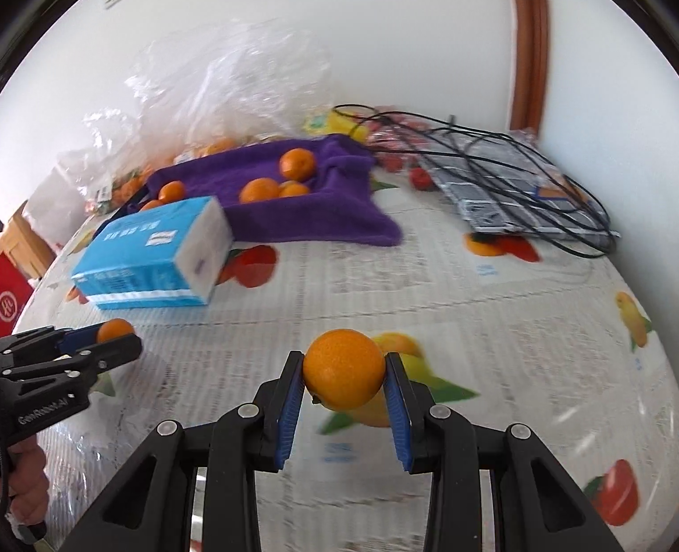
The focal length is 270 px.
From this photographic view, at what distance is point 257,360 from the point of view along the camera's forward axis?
164 millimetres

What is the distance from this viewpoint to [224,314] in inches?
7.60

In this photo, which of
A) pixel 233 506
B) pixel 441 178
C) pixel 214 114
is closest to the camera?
pixel 233 506

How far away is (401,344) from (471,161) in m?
0.26

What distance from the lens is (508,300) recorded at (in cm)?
17.7

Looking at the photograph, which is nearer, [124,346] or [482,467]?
[482,467]

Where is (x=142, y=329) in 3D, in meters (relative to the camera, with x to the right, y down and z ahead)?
(-0.168, 0.043, 0.187)

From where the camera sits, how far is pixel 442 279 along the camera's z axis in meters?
0.20

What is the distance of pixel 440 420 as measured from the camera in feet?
0.23

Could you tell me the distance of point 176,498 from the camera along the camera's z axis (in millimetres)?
41

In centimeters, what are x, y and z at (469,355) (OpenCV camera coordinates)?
(8.1, 4.8, 15.1)

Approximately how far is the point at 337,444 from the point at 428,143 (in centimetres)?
35.7

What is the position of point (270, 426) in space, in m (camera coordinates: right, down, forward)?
(-0.020, 0.043, 0.069)

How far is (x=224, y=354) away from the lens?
16.8cm

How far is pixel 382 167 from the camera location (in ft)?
1.14

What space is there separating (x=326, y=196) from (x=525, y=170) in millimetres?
291

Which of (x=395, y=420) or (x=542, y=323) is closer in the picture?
(x=395, y=420)

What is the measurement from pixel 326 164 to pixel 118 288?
0.24 meters

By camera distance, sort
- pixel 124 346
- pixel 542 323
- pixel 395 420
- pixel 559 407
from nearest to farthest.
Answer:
pixel 395 420 → pixel 559 407 → pixel 124 346 → pixel 542 323

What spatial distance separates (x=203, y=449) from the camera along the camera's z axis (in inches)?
2.40

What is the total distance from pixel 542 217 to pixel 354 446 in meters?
0.28

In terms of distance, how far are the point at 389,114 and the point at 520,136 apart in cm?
25.2

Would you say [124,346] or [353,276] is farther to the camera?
[353,276]
